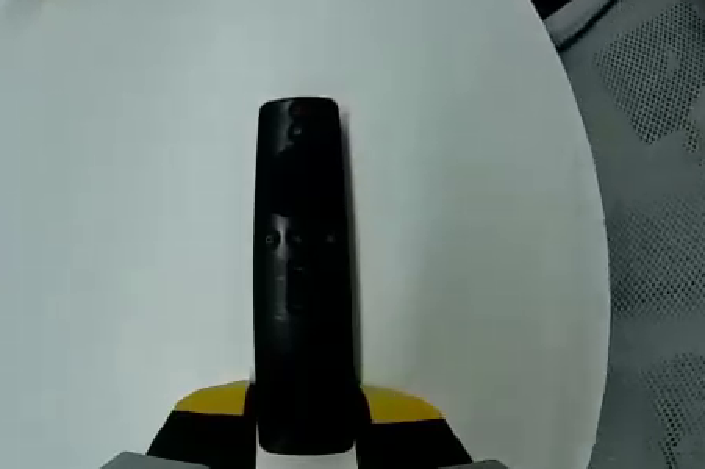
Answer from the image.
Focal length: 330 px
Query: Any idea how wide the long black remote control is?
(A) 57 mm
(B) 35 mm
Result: (B) 35 mm
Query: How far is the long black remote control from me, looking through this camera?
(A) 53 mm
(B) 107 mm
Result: (B) 107 mm
